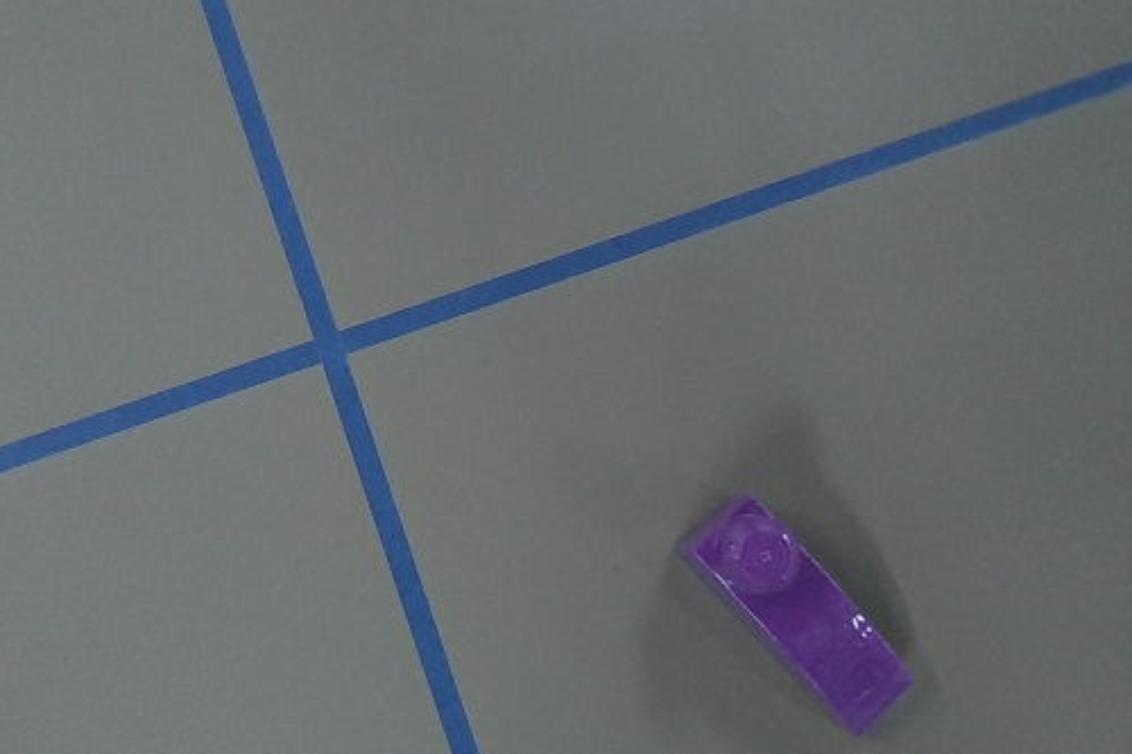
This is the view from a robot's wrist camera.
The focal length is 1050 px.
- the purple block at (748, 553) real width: 3.3 cm
